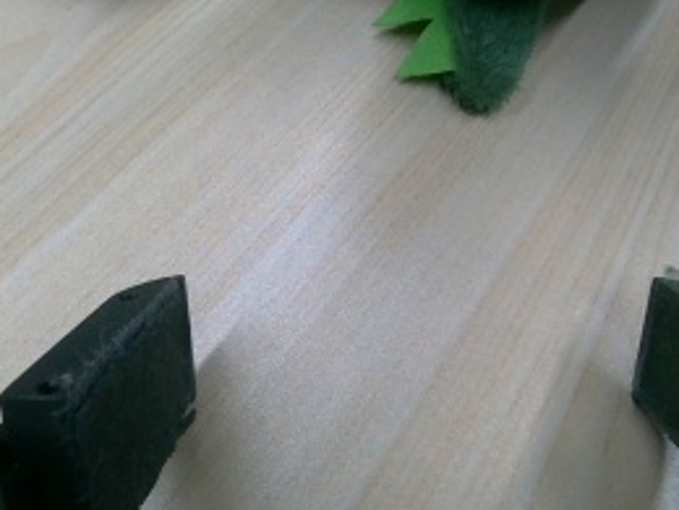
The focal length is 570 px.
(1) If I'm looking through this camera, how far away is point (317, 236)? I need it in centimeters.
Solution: 12.0
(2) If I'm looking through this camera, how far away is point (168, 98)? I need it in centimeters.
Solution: 14.1
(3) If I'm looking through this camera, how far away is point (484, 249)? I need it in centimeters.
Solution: 11.6
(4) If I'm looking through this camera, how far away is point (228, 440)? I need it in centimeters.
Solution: 10.0
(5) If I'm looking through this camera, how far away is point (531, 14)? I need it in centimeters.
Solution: 13.5
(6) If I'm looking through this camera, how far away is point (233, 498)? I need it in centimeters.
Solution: 9.5
